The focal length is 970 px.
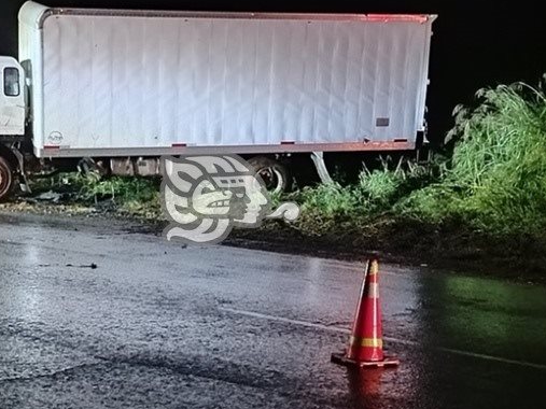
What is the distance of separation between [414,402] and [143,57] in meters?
12.0

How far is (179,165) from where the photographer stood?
17904 mm

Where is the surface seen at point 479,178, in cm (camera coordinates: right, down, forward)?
(335, -43, 1581)

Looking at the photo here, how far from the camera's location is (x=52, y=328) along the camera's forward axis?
26.0ft

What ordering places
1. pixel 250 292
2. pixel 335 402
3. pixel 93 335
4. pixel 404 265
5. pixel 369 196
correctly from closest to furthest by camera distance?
pixel 335 402 < pixel 93 335 < pixel 250 292 < pixel 404 265 < pixel 369 196

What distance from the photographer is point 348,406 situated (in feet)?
20.3

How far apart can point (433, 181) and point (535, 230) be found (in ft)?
13.7

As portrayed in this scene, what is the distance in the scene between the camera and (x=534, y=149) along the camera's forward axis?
15.6 metres

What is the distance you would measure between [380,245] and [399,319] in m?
4.46

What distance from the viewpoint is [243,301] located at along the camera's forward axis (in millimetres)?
9371

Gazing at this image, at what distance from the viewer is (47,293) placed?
9377mm

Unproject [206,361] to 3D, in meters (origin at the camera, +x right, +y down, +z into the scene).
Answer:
(-0.49, 1.16, 7.13)

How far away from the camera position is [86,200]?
59.1 ft

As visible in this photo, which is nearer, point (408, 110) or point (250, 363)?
point (250, 363)

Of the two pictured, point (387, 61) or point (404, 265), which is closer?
point (404, 265)

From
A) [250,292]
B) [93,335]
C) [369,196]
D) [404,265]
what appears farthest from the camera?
[369,196]

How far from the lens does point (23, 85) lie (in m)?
17.3

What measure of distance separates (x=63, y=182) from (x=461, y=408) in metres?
14.5

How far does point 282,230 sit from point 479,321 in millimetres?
5974

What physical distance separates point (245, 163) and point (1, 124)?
4547 mm

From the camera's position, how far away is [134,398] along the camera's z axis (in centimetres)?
616

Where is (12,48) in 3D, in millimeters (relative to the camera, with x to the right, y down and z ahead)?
(-8098, -4839, 29648)
